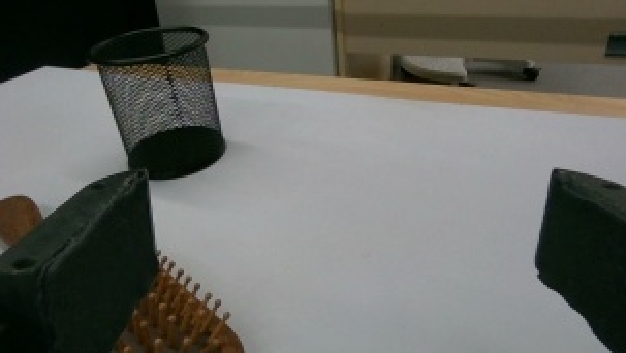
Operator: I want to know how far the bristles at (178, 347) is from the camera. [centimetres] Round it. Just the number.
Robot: 18
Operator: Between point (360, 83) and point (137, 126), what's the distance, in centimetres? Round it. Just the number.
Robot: 29
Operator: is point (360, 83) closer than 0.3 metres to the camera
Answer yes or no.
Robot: No
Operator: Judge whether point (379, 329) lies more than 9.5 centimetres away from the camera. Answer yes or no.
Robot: Yes
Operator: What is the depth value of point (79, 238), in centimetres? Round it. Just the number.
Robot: 7
